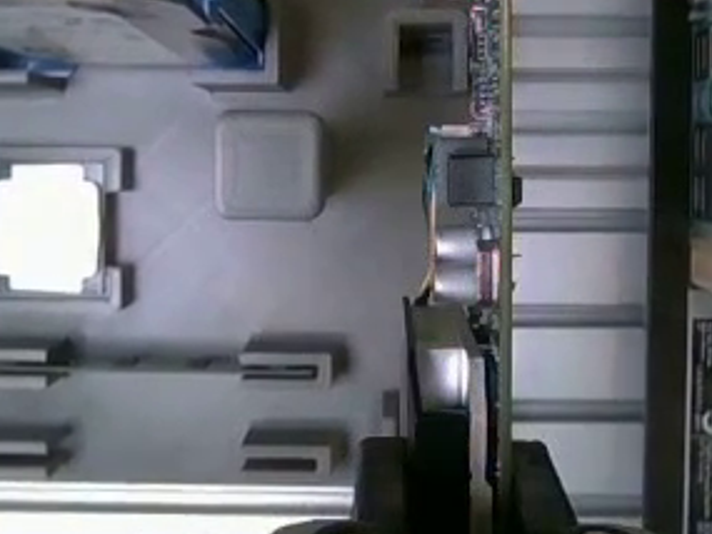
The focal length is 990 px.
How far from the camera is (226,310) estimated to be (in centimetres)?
40.4

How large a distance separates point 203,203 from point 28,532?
0.16 m

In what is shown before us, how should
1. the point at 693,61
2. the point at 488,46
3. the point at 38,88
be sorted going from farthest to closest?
the point at 38,88
the point at 693,61
the point at 488,46

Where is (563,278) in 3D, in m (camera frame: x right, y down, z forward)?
(0.084, 0.004, 0.403)

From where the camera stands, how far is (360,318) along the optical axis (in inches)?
15.87

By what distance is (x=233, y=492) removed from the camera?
41.9cm

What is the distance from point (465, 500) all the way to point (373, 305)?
0.25 metres

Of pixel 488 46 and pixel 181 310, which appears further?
pixel 181 310

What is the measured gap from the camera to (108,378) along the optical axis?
0.41 meters

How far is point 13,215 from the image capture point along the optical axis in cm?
38.7

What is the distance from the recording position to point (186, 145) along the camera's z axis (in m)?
0.40

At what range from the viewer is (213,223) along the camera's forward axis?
40.0cm

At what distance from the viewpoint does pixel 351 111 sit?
1.290 ft

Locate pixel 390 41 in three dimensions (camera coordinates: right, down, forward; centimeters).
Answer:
(1.3, -8.2, 35.3)

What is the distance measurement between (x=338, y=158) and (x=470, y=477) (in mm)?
254

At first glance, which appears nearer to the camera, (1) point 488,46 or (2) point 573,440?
(1) point 488,46

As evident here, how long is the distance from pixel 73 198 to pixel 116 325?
0.182 feet

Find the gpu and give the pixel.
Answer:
(460, 93)
